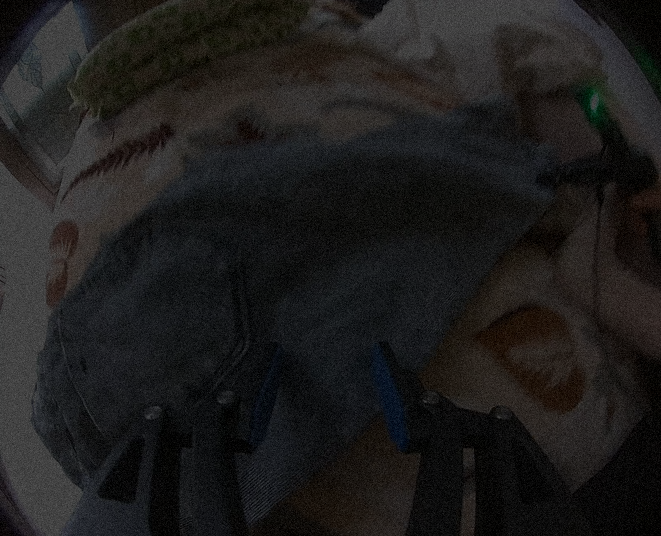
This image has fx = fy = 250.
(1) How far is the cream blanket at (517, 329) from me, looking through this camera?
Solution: About 6.7 inches.
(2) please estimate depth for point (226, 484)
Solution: About 1.6 inches.
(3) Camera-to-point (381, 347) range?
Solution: About 4.5 inches.
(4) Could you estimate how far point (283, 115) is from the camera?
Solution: About 9.3 inches.
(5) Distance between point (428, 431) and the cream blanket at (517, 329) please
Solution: About 6.7 inches.
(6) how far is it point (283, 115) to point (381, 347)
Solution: About 10.2 inches.
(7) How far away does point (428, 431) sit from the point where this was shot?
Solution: About 2.4 inches.
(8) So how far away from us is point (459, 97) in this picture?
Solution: About 10.9 inches.
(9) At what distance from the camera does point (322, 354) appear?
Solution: About 5.4 inches.
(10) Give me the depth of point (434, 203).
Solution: About 7.0 inches.
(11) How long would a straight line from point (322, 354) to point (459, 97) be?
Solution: About 16.4 inches.
